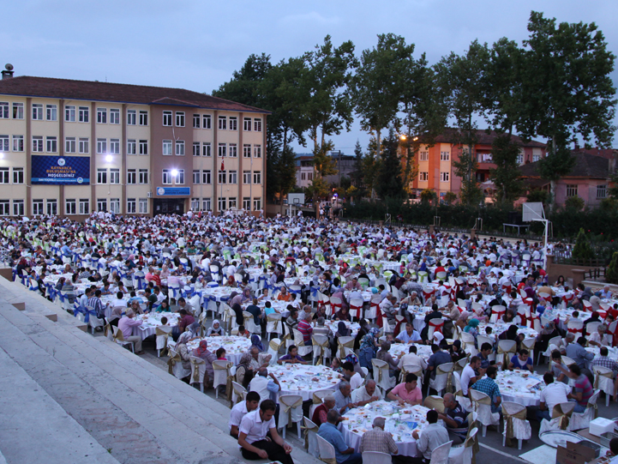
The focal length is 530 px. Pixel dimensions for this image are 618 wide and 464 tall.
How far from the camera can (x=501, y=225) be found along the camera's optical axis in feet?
128

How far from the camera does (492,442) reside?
7.88 m

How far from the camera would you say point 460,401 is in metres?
8.09

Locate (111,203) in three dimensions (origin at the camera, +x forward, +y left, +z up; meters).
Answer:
(43.52, 16.08, 2.32)

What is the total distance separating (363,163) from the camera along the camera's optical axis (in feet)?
174

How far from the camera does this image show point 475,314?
12634 millimetres

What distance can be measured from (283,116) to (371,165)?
13.2 metres

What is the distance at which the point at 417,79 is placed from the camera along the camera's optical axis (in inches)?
1890

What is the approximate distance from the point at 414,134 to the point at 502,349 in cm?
4101

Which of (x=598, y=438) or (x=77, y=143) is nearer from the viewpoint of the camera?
(x=598, y=438)

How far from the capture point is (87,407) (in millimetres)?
5992

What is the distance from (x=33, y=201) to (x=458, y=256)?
33103 millimetres

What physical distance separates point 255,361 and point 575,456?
491 cm

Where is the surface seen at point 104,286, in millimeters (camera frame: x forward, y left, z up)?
(14367, 5495, -1444)

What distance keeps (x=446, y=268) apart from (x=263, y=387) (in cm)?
1158

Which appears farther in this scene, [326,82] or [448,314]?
[326,82]

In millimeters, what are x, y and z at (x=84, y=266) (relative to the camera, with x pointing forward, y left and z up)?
(18075, 7588, -1153)

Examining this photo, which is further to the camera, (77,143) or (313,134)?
(313,134)

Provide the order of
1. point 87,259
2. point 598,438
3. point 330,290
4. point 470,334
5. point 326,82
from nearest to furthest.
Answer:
point 598,438 → point 470,334 → point 330,290 → point 87,259 → point 326,82

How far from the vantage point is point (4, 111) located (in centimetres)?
3921

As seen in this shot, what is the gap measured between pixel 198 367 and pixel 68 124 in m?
37.9

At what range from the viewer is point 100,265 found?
18359 millimetres

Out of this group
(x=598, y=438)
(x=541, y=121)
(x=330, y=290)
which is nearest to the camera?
(x=598, y=438)
